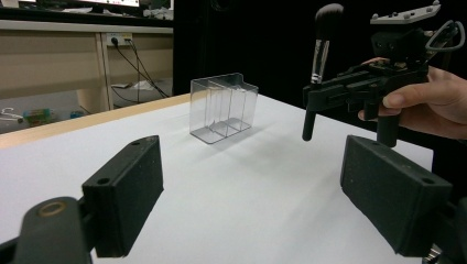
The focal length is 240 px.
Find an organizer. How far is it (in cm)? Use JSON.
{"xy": [223, 108], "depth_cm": 41.1}
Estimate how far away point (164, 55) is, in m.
1.825
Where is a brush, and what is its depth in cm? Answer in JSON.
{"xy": [319, 61], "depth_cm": 25.8}
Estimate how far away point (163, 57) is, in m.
1.830
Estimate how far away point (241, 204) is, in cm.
30.7
